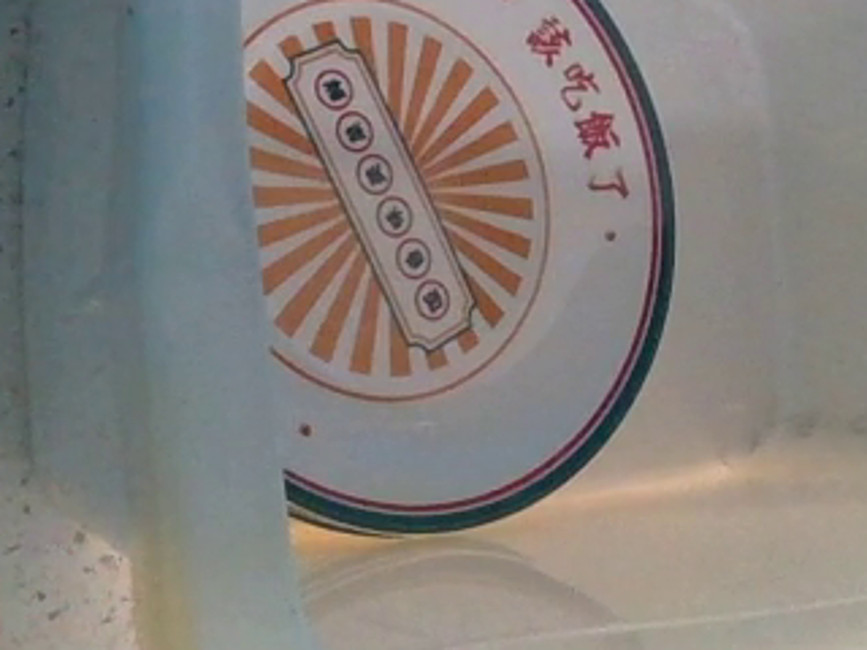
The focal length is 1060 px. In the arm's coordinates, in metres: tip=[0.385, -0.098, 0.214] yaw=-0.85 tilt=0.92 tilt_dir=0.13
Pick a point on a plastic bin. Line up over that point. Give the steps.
Plastic bin: pixel (169, 101)
Spot straight below the gripper: (9, 511)
Error right in the image ≈ -0.026 m (measured in the arm's xy plane; from this camera angle, the point appears right of the landing spot)
Error up in the image ≈ 0.047 m
Image right, in the arm's axes = (cos(yaw), sin(yaw)) = (cos(-0.85), sin(-0.85)) = (0.660, -0.751)
Image up, in the arm's axes = (-sin(yaw), cos(yaw)) = (0.751, 0.660)
Move = error right × image right + error up × image up = -0.026 × (0.660, -0.751) + 0.047 × (0.751, 0.660) = (0.018, 0.051) m
Goal = tip + move = (0.385, -0.098) + (0.018, 0.051) = (0.403, -0.047) m
Length of the move = √(0.018² + 0.051²) = 0.054 m
Lined up to begin with (within 0.02 m)? 0.054 ≥ 0.02, so no
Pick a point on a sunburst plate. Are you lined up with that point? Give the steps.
Sunburst plate: pixel (429, 196)
Spot straight below the gripper: (9, 511)
Error right in the image ≈ 0.095 m
Error up in the image ≈ 0.086 m
Image right, in the arm's axes = (cos(yaw), sin(yaw)) = (cos(-0.85), sin(-0.85)) = (0.660, -0.751)
Image up, in the arm's axes = (-sin(yaw), cos(yaw)) = (0.751, 0.660)
Move = error right × image right + error up × image up = 0.095 × (0.660, -0.751) + 0.086 × (0.751, 0.660) = (0.127, -0.015) m
Goal = tip + move = (0.385, -0.098) + (0.127, -0.015) = (0.512, -0.113) m
Length of the move = √(0.127² + (-0.015)²) = 0.128 m
Lined up (within 0.02 m)? 0.128 ≥ 0.02, so no
